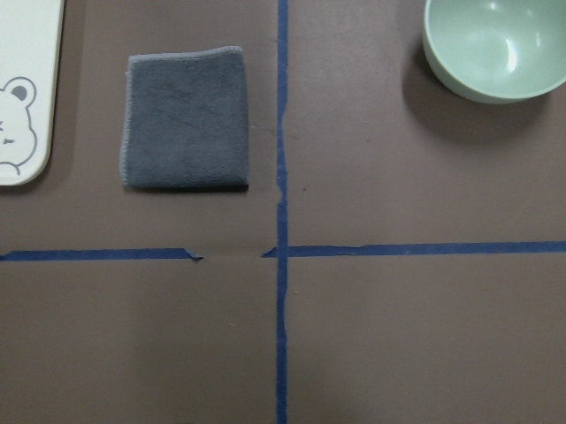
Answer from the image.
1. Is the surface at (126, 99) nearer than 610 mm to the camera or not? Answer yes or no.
Yes
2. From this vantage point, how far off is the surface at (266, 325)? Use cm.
37.0 cm
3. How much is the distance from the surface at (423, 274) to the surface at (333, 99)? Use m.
0.183 m
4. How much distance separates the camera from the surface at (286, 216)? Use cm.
38.0 cm
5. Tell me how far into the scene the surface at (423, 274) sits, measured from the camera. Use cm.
36.9 cm
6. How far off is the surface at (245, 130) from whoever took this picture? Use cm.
38.2 cm
